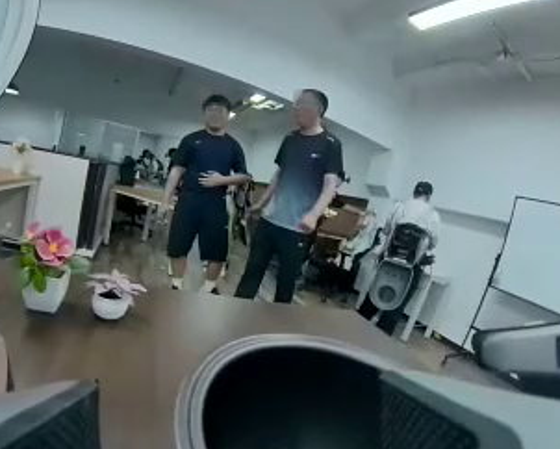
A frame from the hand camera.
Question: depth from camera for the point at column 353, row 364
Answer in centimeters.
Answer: Approximately 25.5 centimeters.

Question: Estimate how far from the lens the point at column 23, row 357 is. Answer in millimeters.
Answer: 242 millimeters from the camera.

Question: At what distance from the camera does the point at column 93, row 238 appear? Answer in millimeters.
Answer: It's 2371 millimeters away.

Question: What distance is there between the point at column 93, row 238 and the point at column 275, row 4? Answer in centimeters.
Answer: The distance is about 314.2 centimeters.

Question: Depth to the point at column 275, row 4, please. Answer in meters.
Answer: I'd estimate 2.661 meters.

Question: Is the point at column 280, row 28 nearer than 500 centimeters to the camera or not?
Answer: Yes.

